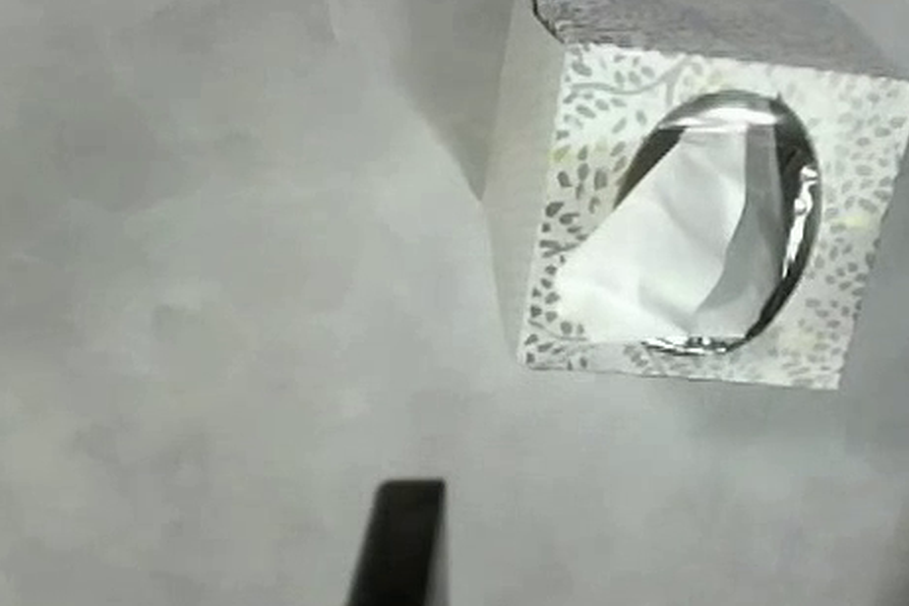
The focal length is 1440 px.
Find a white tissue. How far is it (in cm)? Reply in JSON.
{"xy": [669, 274], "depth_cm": 42.9}
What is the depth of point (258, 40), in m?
0.542
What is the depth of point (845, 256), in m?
0.471
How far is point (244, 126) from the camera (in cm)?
55.7
